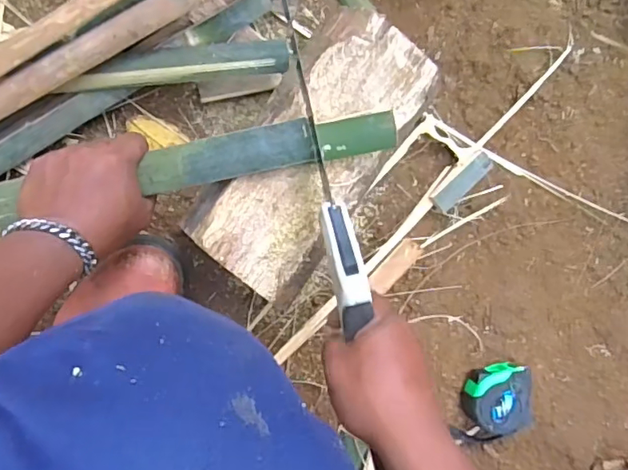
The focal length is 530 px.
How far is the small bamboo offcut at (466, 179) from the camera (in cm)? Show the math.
Opposite edges: (436, 209), (489, 158)
Actual size ≈ 8.4 cm
Size in the image = √((489 − 436)² + (209 − 158)²) = 74 px
Distance = focal length × actual size / size in the image = 530 × 8.4 / 74 = 60.2 cm
